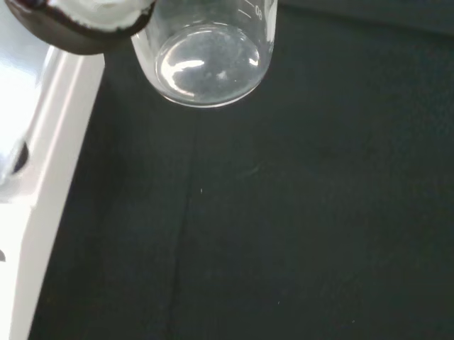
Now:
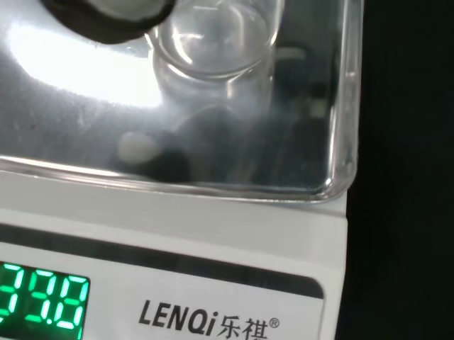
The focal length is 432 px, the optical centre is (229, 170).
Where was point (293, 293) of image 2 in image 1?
out of view
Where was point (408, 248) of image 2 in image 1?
[128, 234]
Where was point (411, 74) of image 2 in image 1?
[149, 109]
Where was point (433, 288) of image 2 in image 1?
[141, 261]
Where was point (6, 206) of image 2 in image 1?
out of view
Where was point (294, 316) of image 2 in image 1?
out of view
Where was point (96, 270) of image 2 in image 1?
out of view
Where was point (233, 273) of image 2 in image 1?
out of view
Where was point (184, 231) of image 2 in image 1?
out of view
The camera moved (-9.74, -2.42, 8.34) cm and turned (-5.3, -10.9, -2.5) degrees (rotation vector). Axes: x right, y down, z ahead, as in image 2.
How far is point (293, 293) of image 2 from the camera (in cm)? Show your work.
In image 1: out of view, so can't triangulate
Depth by eye: about 14.3 cm
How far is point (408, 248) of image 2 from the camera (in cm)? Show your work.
In image 1: (128, 234)
Lens distortion: small
Corrected for the turn = (128, 234) rotated by (5.3, 10.9, 2.5) degrees = (211, 190)
Disparity in x = 211 - 408 = -197 px
Pixels from centre = 211 - 229 = -18 px
Depth = (focal length * move right - pixels from centre * move ahead) / disparity = (432 * (-9.74) - (-18) * 8.34) / (-197) = (-4207.68 - (-150.12)) / (-197) = -4057.56 / (-197) = 20.6 cm
